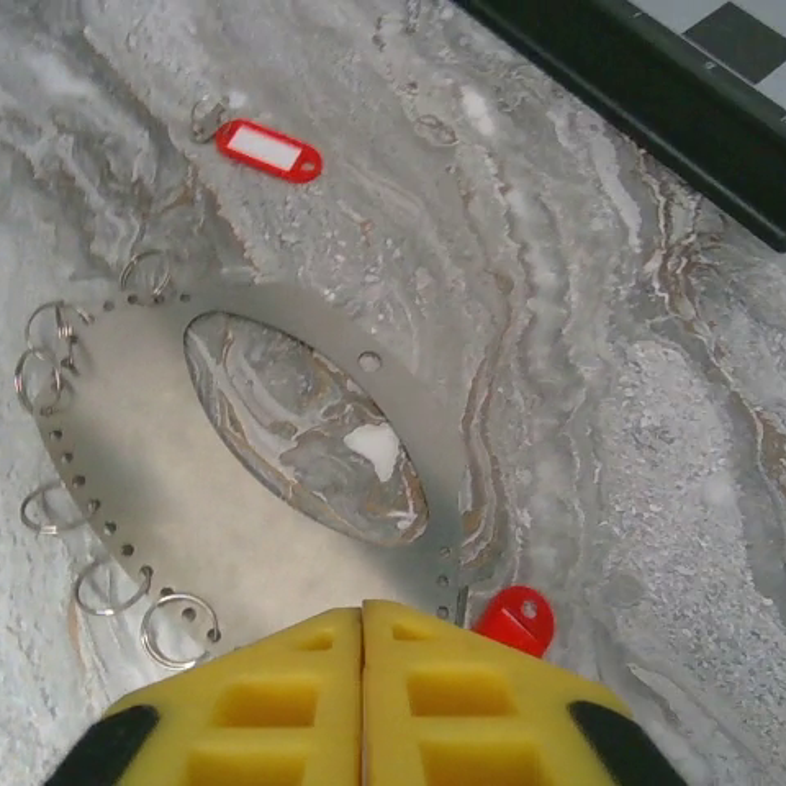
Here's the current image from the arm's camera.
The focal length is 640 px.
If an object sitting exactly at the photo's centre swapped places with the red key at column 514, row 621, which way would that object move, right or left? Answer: right
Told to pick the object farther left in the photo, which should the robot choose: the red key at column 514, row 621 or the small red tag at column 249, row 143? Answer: the small red tag
